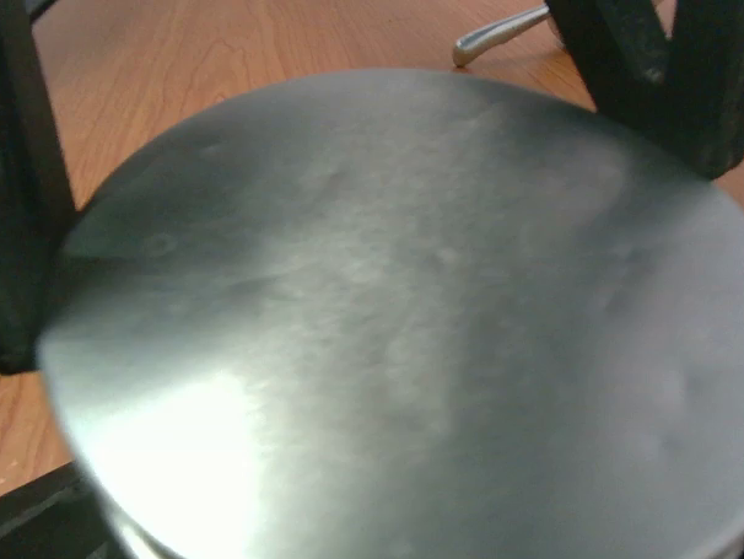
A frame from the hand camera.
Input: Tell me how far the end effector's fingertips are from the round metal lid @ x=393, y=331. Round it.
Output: About 0.06 metres
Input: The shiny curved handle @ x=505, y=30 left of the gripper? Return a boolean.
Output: False
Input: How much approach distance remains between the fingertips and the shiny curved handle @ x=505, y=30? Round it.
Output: About 0.24 metres
